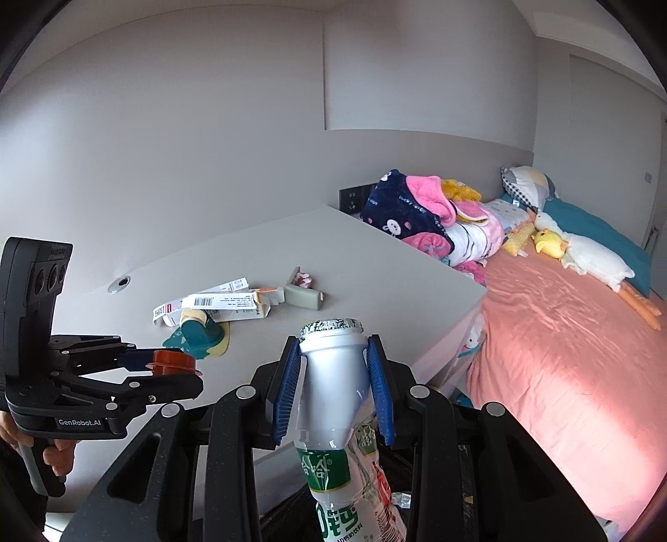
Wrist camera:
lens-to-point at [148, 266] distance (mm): 482
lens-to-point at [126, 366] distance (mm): 144
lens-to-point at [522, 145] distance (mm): 1507
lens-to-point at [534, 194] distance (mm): 1277
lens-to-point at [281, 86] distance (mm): 467
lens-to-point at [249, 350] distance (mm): 308
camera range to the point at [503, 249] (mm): 1051
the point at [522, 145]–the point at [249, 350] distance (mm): 2426
